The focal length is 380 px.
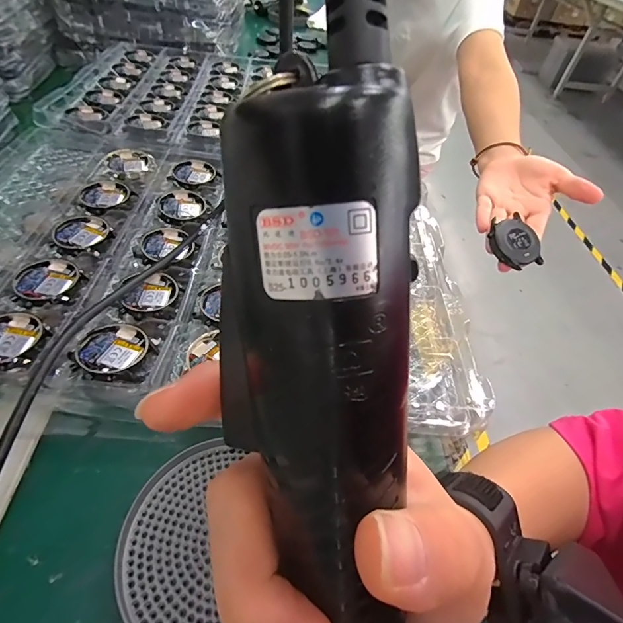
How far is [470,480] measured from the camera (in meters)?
0.191

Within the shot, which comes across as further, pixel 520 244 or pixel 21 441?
pixel 520 244

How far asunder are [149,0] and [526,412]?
1383mm

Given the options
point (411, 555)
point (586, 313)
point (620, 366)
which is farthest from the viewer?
point (586, 313)

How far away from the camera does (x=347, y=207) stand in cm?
6.4

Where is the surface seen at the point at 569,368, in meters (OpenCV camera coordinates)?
(0.895, 0.198, 1.325)

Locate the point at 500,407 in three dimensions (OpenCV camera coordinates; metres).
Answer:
(0.607, 0.309, 1.229)

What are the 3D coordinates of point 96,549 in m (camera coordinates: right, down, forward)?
(-0.125, 0.139, 0.223)

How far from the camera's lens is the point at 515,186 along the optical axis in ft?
1.324

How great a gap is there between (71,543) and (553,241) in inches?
81.29

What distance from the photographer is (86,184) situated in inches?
15.08

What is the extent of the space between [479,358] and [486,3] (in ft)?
3.288

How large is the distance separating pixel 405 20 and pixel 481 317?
3.161 feet

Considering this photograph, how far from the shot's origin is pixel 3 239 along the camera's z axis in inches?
12.86

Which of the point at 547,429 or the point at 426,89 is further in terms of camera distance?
the point at 426,89

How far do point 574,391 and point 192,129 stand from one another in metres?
1.383

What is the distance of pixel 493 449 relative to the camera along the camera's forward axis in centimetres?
27.9

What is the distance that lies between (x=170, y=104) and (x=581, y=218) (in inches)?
83.06

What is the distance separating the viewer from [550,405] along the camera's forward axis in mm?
1194

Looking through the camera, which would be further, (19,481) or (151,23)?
(151,23)

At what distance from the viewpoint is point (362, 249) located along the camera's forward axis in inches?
2.62

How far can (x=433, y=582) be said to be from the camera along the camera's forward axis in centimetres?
7.9

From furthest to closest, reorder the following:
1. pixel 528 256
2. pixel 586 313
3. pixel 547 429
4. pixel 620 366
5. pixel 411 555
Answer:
1. pixel 586 313
2. pixel 620 366
3. pixel 528 256
4. pixel 547 429
5. pixel 411 555
